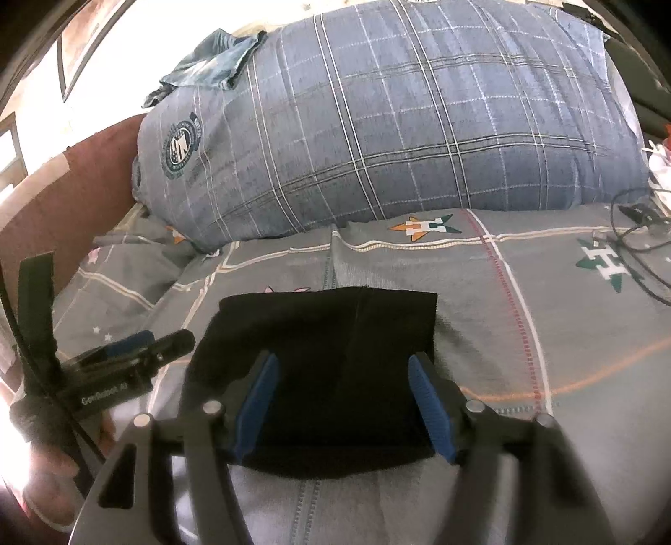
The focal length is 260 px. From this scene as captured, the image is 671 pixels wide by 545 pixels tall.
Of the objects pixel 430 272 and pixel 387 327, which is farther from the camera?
pixel 430 272

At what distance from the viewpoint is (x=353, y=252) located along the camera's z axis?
33.0 cm

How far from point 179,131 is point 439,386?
68.6 centimetres

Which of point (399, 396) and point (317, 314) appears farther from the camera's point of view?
point (317, 314)

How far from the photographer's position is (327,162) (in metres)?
0.401

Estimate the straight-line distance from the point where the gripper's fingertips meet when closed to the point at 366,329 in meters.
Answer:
0.040

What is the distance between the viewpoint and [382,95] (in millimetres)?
331

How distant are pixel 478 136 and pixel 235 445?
45.4 centimetres

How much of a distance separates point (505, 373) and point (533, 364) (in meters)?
0.026

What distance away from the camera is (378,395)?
138mm

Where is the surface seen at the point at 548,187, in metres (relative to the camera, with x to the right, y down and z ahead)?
(0.352, -0.171, 0.310)

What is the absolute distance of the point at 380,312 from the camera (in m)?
0.169

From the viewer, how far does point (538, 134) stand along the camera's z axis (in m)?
0.272

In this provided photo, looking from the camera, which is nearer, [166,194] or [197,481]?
[197,481]

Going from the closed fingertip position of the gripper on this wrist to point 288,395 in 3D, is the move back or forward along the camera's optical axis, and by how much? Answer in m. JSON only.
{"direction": "forward", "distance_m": 0.020}

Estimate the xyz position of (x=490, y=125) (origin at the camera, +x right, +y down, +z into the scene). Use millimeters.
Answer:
(234, -256, 299)

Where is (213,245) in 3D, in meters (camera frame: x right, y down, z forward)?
(-0.292, -0.099, 0.535)

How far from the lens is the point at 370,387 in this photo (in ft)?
0.465

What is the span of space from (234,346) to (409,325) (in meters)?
0.134

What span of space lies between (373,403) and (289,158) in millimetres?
421

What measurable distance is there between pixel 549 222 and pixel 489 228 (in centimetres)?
10.4

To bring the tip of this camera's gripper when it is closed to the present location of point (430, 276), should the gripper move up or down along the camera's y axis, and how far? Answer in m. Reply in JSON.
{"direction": "up", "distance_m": 0.049}

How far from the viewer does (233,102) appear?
0.388 metres

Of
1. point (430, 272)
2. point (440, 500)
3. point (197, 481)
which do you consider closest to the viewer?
point (197, 481)

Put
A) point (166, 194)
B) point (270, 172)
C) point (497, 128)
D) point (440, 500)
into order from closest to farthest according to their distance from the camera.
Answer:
point (440, 500)
point (497, 128)
point (270, 172)
point (166, 194)

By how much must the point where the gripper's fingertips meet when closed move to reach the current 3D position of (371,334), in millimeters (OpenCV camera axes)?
(18, -7, 34)

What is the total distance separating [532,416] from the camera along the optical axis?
12.4 centimetres
